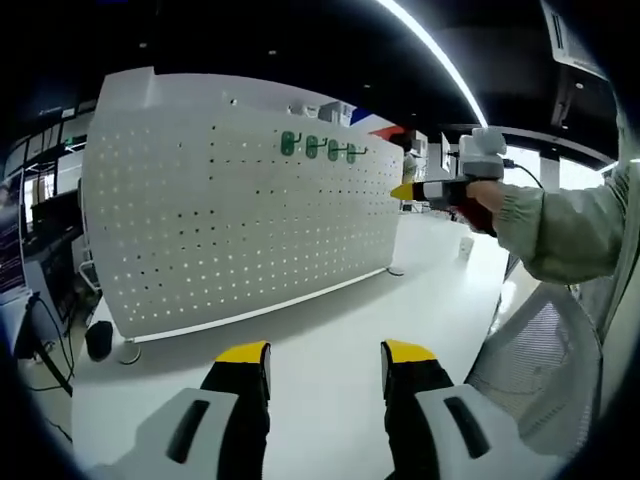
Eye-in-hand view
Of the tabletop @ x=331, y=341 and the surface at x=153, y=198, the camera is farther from the tabletop @ x=331, y=341.
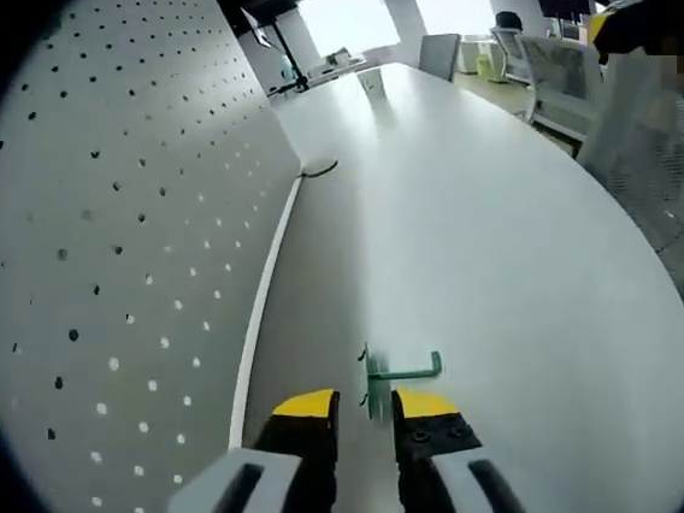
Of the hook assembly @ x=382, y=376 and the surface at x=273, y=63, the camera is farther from the surface at x=273, y=63.
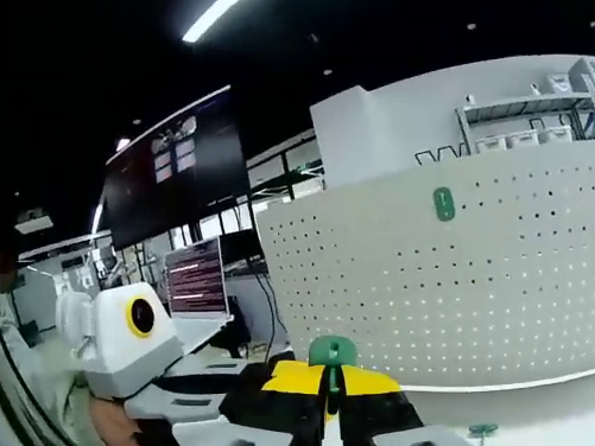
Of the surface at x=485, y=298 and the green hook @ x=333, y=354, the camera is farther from the surface at x=485, y=298.
